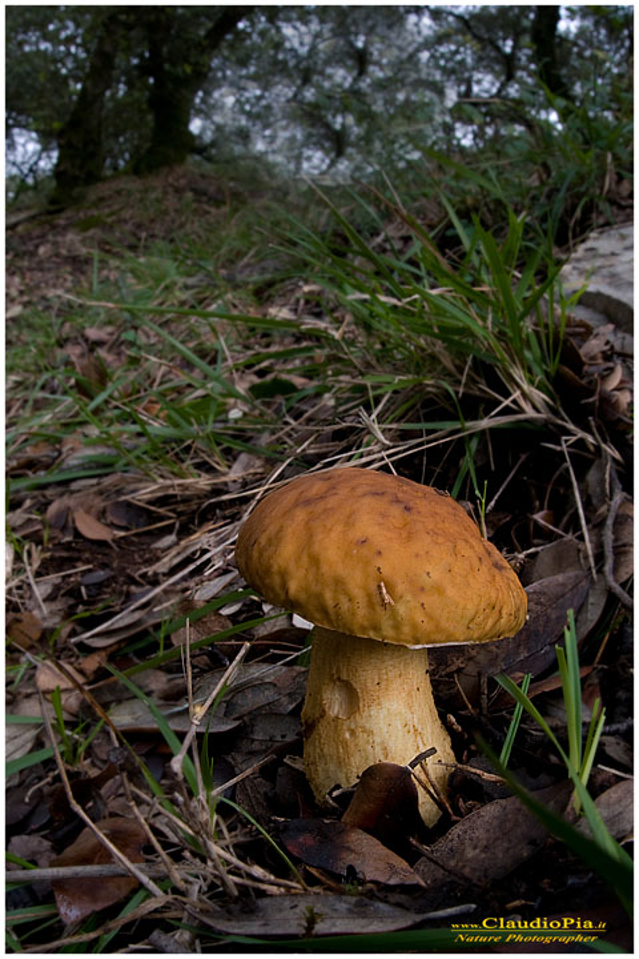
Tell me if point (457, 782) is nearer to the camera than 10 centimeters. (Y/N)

N.

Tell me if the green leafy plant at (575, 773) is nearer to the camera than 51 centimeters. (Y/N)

Y.

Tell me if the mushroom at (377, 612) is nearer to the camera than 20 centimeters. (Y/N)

N.

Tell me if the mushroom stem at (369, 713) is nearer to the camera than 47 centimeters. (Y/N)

Y.

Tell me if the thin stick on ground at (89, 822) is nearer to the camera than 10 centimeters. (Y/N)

N.

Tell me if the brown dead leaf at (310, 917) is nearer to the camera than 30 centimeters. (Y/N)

Y.

